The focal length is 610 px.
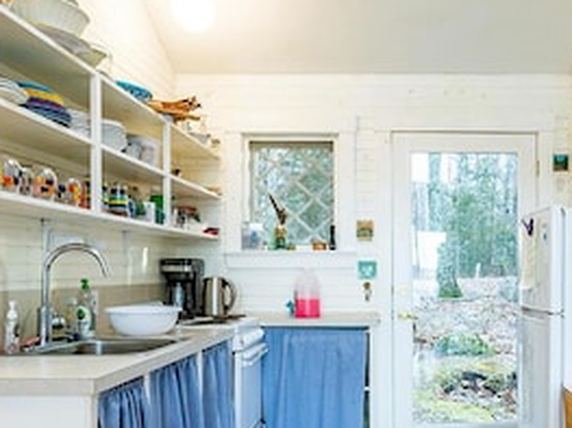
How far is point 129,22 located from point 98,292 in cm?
144

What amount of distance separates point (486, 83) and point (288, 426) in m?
2.46

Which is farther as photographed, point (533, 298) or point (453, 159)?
point (453, 159)

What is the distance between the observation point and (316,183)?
4.07m

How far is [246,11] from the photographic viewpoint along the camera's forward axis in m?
3.63

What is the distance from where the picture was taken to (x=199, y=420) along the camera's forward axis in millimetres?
2390

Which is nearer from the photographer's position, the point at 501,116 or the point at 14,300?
the point at 14,300

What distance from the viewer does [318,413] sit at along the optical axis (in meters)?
3.39

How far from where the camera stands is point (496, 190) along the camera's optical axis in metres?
3.78

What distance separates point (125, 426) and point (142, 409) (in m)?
0.12

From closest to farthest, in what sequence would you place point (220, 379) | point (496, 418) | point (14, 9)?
point (14, 9)
point (220, 379)
point (496, 418)

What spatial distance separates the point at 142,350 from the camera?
2381 millimetres

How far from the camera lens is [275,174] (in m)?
4.14

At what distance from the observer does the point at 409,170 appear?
388 centimetres

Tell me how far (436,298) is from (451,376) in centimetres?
52

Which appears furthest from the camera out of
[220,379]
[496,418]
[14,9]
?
[496,418]

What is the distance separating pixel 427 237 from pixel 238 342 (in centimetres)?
147

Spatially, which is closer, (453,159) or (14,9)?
(14,9)

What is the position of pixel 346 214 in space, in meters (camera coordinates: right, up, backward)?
(0.42, -0.01, -3.90)

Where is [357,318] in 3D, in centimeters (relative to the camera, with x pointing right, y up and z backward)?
(44, -62, -349)

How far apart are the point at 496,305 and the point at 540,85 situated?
144 cm

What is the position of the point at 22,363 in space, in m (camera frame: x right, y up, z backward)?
(-0.76, -0.46, -1.94)

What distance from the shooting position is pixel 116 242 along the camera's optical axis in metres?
3.26
